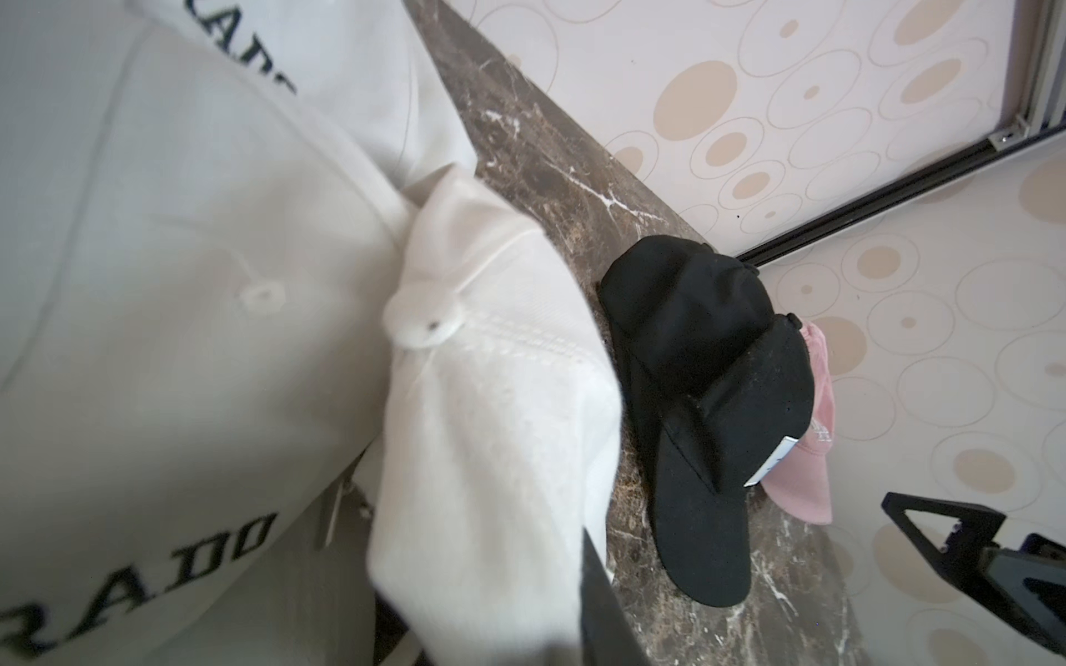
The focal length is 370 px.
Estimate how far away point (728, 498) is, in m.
0.30
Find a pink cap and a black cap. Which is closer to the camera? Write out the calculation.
Pink cap: at (797, 479), depth ≈ 43.6 cm
Black cap: at (716, 376), depth ≈ 27.4 cm
Comparison: 27.4 < 43.6
Closer to the camera: black cap
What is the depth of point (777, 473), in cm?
44.1
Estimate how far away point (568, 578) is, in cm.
6.1
